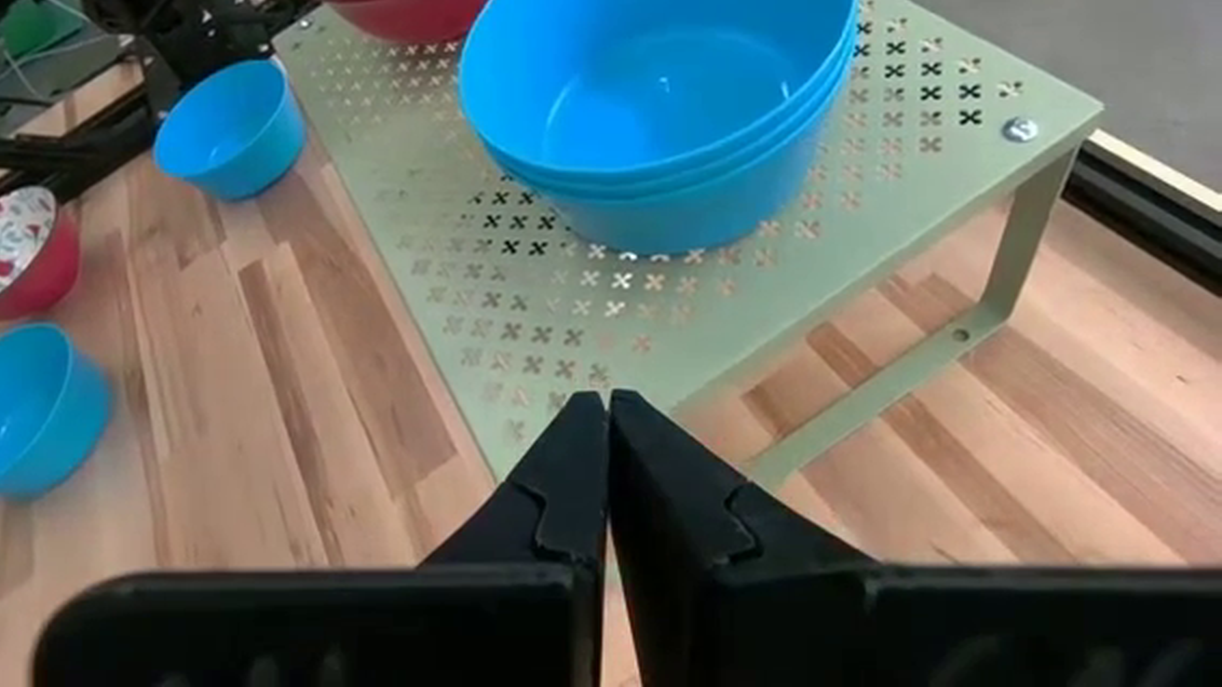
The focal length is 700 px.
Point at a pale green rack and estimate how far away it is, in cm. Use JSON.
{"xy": [553, 316], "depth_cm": 23.6}
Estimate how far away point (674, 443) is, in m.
0.08
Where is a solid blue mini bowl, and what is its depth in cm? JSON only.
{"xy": [620, 83], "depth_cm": 25.5}
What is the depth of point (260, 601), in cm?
3.5
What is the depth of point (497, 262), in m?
0.26
